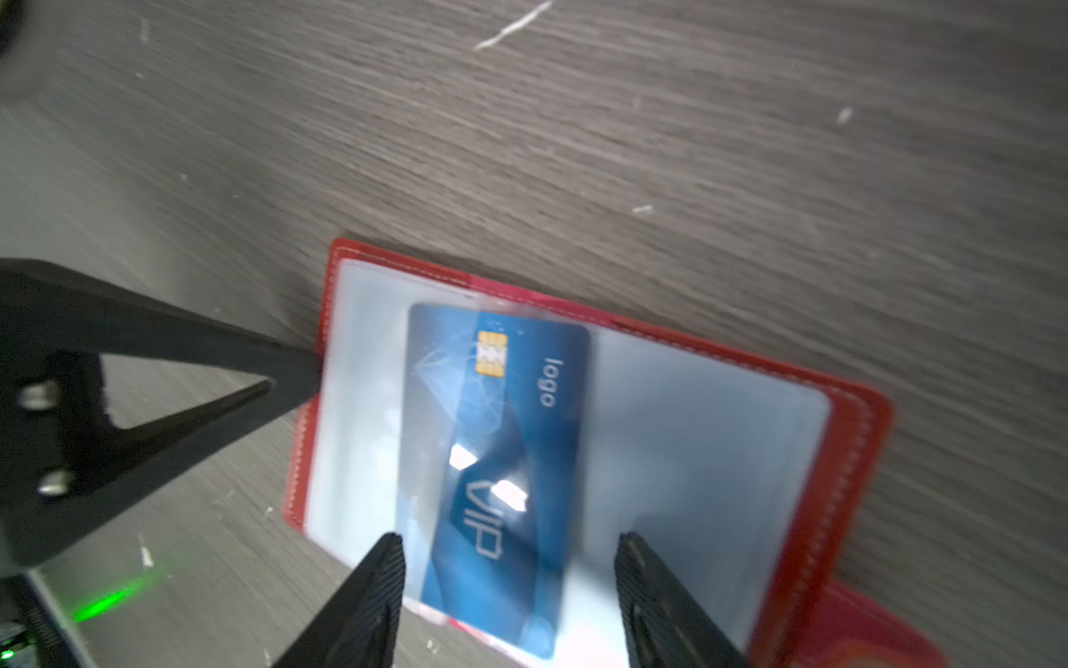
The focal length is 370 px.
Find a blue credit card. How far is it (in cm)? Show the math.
Pixel: (498, 369)
Edge pixels: (468, 623), (501, 315)
Span in the image = sqrt((501 - 468)**2 + (623 - 315)**2) = 310 px
True span ~ 8.4 cm
Distance = focal length * true span / span in the image = 370 * 8.4 / 310 = 10.0 cm
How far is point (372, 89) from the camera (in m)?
0.120
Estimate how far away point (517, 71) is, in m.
0.101
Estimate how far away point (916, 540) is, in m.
0.078
